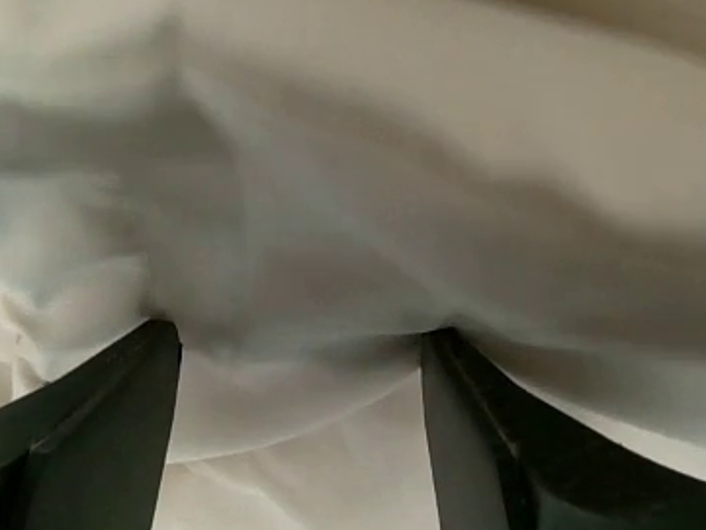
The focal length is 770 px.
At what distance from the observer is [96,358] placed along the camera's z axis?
0.391 ft

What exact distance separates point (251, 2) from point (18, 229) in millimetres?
69

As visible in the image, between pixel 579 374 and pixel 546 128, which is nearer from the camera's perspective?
pixel 546 128

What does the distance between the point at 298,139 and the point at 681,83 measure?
4.8 cm

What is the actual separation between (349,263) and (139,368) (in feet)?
0.12

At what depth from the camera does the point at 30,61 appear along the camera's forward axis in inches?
4.30

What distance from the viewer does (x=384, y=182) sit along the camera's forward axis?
106 millimetres

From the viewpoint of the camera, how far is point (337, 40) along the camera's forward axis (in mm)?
96

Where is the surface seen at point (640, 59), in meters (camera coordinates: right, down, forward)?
(0.033, -0.024, 0.089)

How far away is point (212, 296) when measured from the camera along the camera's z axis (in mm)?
135

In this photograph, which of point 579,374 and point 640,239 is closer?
point 640,239

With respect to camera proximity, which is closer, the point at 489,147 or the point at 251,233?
the point at 489,147

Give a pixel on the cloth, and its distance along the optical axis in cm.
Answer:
(396, 71), 9.7 cm

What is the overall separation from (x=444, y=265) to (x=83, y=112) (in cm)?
5.8

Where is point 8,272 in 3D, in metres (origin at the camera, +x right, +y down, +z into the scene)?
(-0.066, 0.002, 0.144)

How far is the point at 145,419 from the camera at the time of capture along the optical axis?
124mm

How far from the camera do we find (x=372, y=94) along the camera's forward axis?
98 millimetres

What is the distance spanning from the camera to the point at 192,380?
151 millimetres
